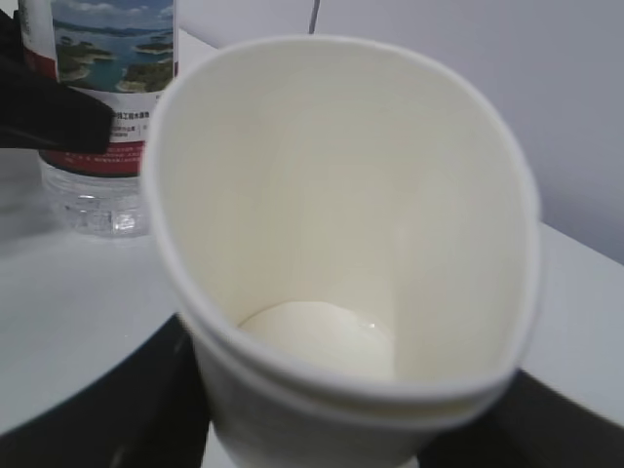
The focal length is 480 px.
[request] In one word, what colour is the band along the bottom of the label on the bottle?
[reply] Red
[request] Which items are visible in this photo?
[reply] A cup, a partly visible labelled bottle and dark gripper parts are visible on or above a pale surface.
[request] how far away is the cup at <341, 224> from the bottle at <98, 68>
Give it in centimetres.
[reply] 13.7
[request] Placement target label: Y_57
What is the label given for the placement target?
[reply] The label given for the placement target is Y_57.
[request] Find the distance between the cup at <341, 224> and the camera. Give it in centimetres.
[reply] 12.4
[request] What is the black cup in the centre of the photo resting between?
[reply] The cup is cream-white, not black.
